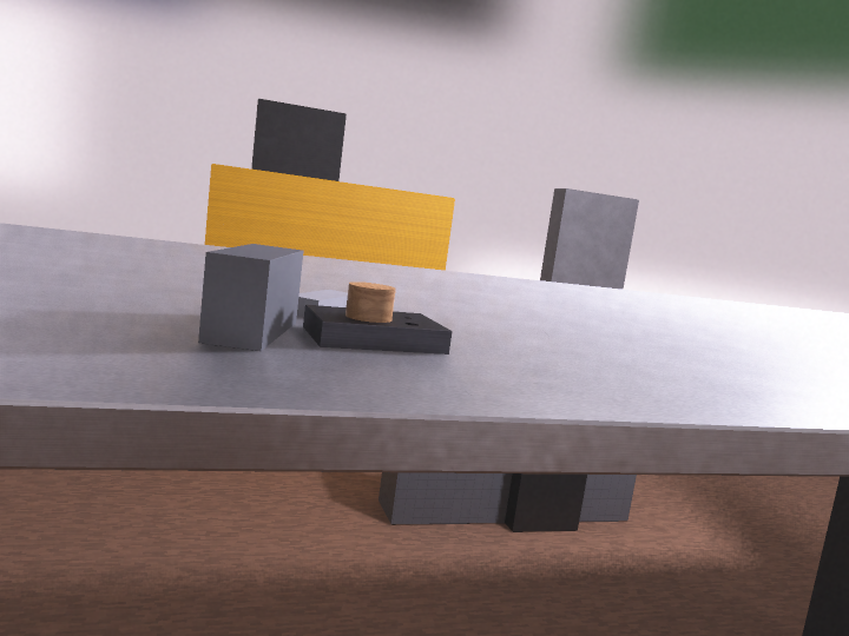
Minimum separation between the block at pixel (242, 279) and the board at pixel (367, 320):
0.3 inches
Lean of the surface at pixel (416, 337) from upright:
0 degrees
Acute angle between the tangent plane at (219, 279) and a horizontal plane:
90 degrees
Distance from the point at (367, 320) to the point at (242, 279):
3.8 inches
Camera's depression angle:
9 degrees
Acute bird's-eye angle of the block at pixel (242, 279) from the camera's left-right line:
89 degrees
